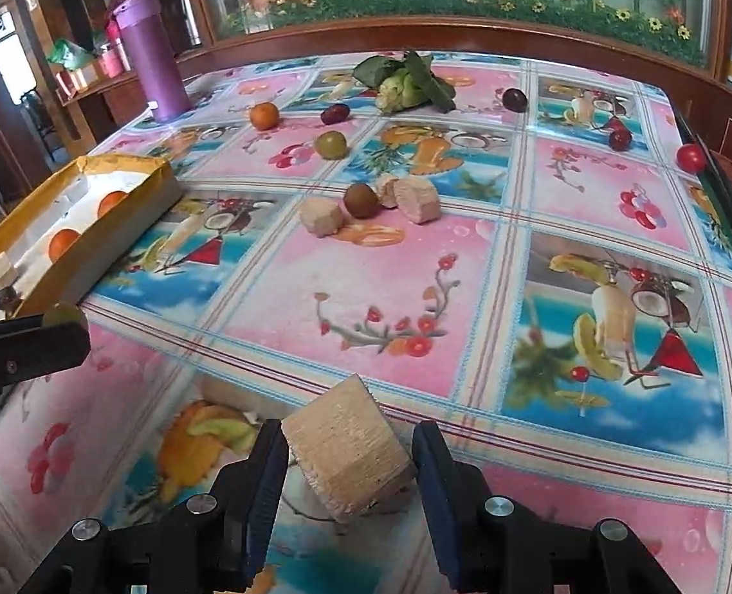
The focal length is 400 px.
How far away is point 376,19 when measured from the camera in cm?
103.0

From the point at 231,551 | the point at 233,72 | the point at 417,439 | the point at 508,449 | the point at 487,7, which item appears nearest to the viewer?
the point at 231,551

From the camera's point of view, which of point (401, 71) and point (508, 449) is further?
point (401, 71)

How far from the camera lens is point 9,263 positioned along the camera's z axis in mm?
267

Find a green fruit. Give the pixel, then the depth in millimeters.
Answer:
[331, 144], 302 millimeters

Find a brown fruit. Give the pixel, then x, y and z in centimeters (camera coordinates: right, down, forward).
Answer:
(362,199), at (-0.2, -6.0, 23.8)

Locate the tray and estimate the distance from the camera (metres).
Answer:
(127, 207), 0.255 metres

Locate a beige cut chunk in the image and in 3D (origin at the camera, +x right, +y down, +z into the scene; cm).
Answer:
(346, 456), at (-0.5, 4.4, 10.3)

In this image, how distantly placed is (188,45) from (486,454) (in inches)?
72.51

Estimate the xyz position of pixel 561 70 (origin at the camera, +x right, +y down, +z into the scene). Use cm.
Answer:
(24.4, -28.4, 38.8)

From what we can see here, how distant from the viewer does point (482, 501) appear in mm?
77

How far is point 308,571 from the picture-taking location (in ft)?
0.381

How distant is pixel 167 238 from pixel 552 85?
0.429 m

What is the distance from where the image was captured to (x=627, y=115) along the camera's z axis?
13.15 inches

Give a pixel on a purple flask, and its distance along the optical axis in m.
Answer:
[154, 56], 0.438 m

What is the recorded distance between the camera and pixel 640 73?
0.810 metres

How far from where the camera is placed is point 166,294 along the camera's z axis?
0.746 feet

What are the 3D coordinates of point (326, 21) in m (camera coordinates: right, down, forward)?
(-0.119, -0.939, 1.101)

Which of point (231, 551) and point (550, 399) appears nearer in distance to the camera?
point (231, 551)

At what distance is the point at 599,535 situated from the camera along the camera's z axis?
0.201 feet

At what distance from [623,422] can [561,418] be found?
3.1 centimetres

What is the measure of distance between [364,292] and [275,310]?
0.157 feet
